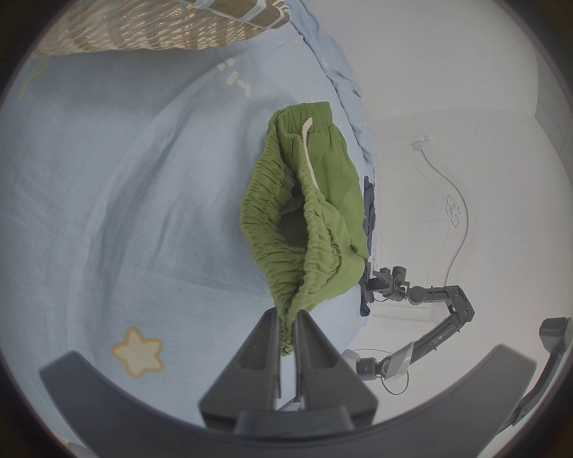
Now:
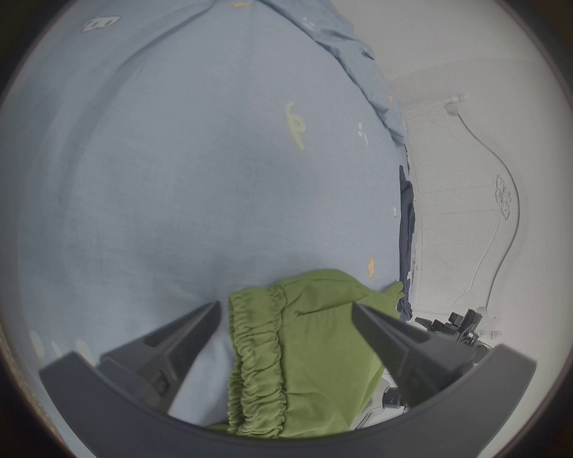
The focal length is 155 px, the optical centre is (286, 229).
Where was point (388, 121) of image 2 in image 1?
[361, 140]
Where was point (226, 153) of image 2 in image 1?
[296, 94]
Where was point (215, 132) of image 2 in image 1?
[294, 87]
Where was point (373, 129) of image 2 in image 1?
[349, 136]
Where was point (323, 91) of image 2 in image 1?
[325, 100]
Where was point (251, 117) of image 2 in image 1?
[302, 91]
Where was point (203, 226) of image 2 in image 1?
[290, 104]
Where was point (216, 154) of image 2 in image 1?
[294, 92]
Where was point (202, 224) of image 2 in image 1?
[290, 103]
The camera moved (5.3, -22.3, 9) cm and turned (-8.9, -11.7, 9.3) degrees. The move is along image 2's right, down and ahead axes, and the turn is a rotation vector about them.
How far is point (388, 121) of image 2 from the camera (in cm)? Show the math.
Match in image 1: (361, 140)
Lens distortion: too large to triangulate
Depth ≈ 42.4 cm
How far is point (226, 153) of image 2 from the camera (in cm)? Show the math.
Match in image 1: (296, 94)
Lens distortion: too large to triangulate
Depth ≈ 8.4 cm
